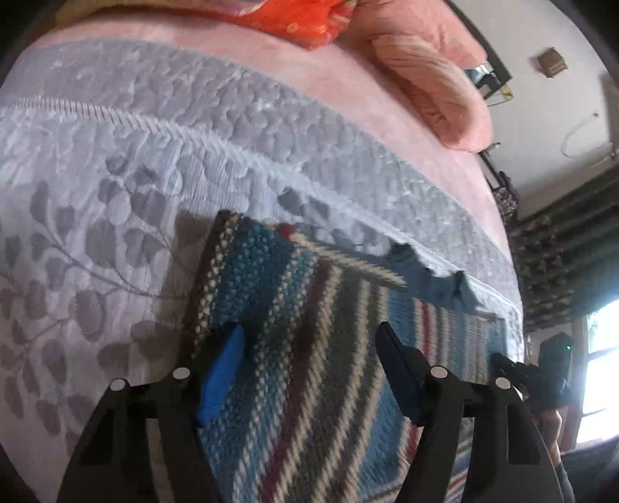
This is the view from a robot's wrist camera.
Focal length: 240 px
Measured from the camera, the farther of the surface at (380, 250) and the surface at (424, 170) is the surface at (424, 170).
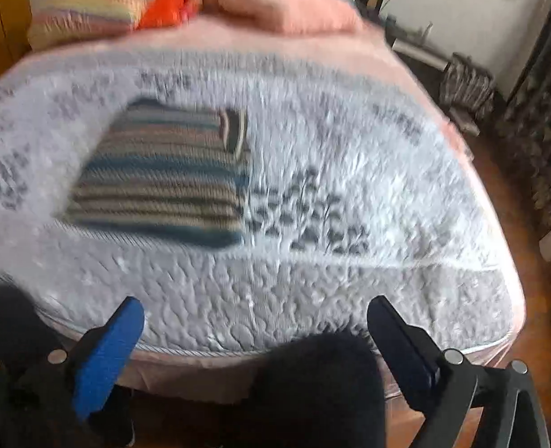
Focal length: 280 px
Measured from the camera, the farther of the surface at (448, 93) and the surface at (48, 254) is the surface at (448, 93).
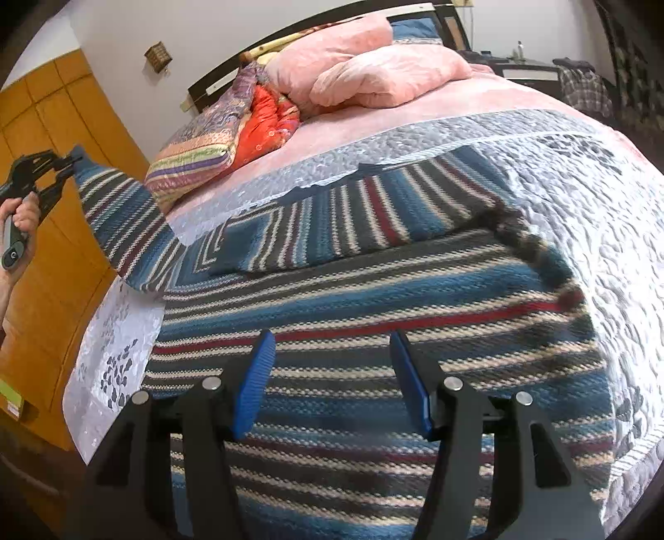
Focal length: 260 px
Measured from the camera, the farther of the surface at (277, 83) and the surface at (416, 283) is the surface at (277, 83).
